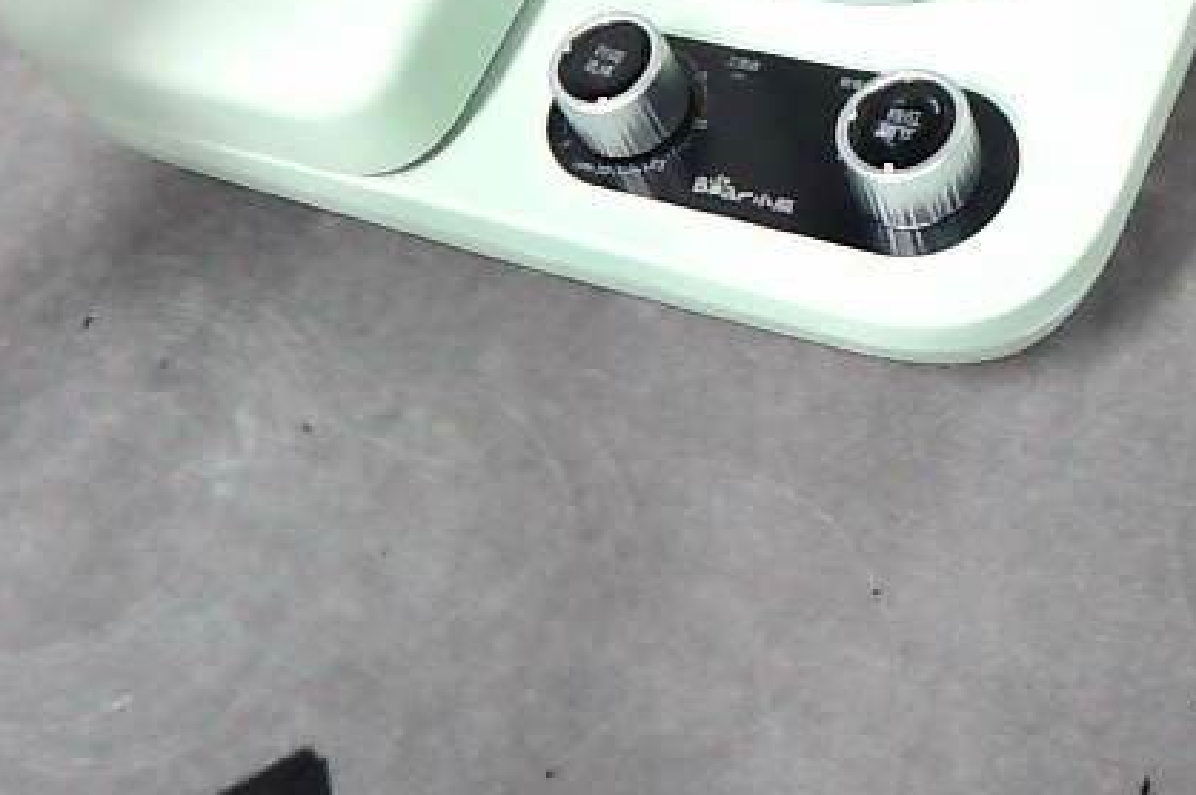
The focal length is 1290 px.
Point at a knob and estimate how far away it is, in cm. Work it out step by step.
Pixel: (908, 141)
Edge pixels: (889, 76), (930, 225)
Span in pixels = √((930 − 889)² + (225 − 76)²) = 155 px
Actual span ≈ 3.7 cm
Distance = focal length × actual span / span in pixels = 1290 × 3.7 / 155 = 30.8 cm
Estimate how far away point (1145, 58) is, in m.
0.322
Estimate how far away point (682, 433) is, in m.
0.379
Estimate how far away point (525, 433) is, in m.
0.394
